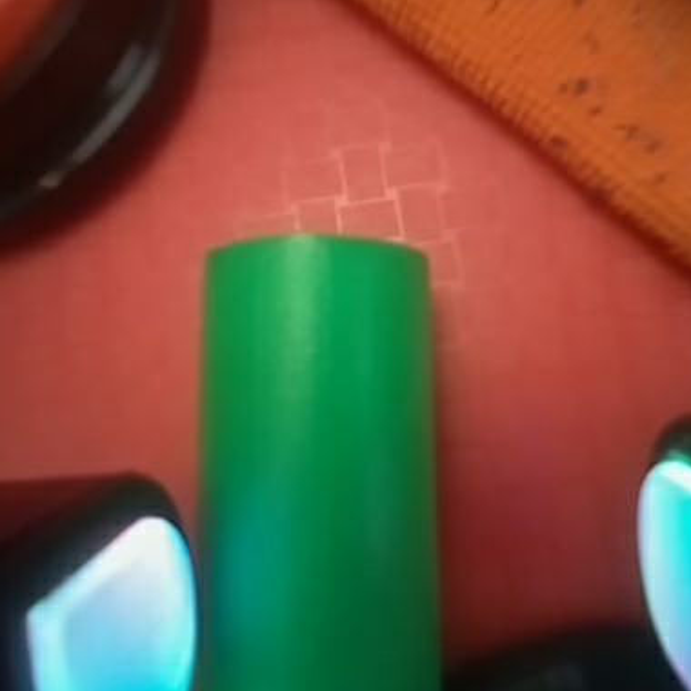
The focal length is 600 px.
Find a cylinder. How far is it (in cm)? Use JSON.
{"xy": [319, 573], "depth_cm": 6.5}
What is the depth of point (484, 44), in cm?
9.2
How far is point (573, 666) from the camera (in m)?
0.080
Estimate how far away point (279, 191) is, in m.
0.100
